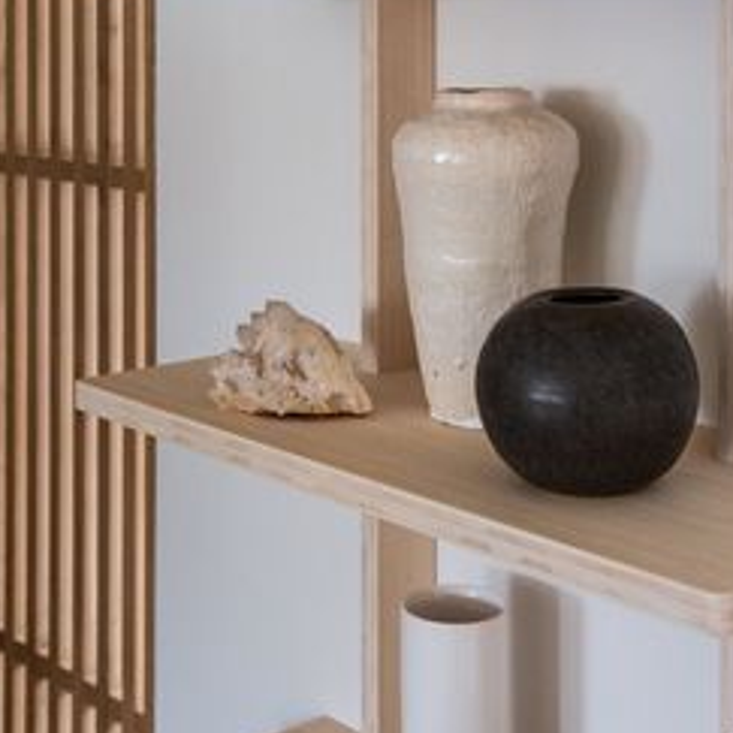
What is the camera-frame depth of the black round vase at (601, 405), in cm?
88.9
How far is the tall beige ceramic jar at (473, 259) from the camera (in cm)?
103.9
